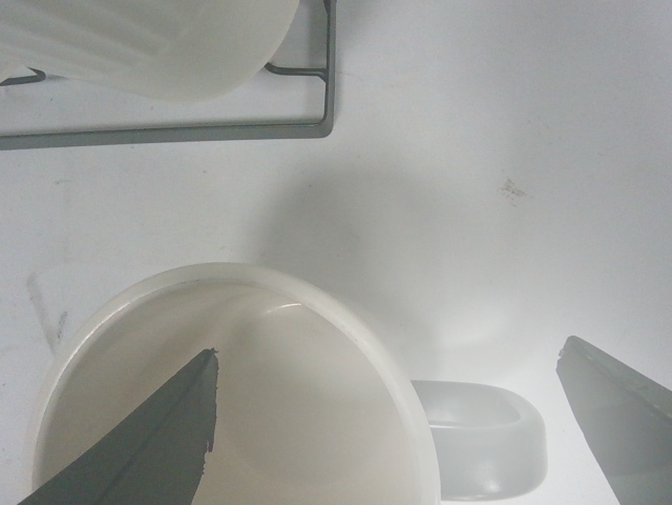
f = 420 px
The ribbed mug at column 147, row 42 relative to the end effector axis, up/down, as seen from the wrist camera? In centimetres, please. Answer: 6.5 cm up.
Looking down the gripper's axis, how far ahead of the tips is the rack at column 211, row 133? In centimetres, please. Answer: Roughly 11.6 cm.
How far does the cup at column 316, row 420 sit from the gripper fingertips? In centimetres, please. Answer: Roughly 7.7 cm.
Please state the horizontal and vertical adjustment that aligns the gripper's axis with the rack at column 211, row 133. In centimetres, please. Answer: 6.5 cm left, 2.4 cm up.
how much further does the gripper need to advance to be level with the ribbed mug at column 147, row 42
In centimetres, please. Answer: Roughly 1.9 cm.
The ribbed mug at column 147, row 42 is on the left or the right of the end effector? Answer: Left.
